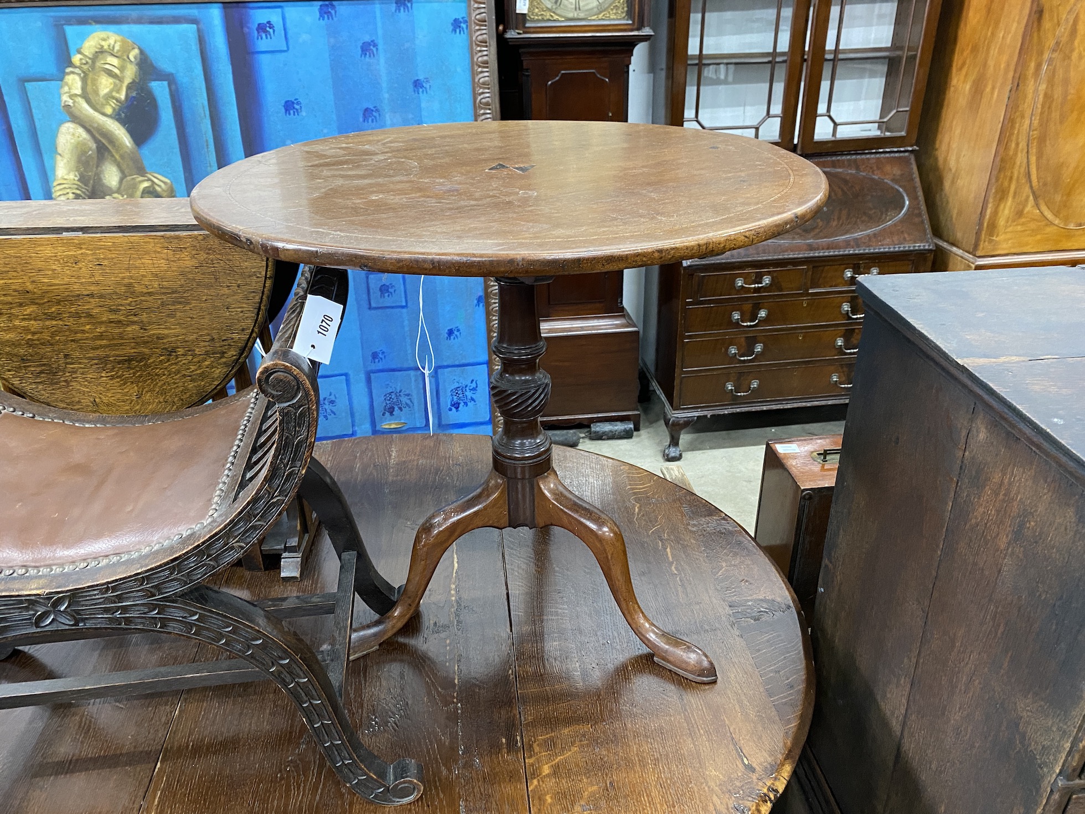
Which is the closer of the two, the small wooden box or the point at (1070, 215)?
[A] the small wooden box
[B] the point at (1070, 215)
A
Which is the closer of the two, the point at (766, 124) or the spiral carved pedestal?
[A] the spiral carved pedestal
[B] the point at (766, 124)
A
Which is the closer of the two, the point at (56, 567) or the point at (551, 678)?
[A] the point at (56, 567)
[B] the point at (551, 678)
A
what is distance between the small wooden box at (797, 509) and the spiral carved pedestal at (530, 495)
[A] 0.32 metres
[B] 1.50 metres
[C] 0.53 metres
[D] 0.89 metres
C
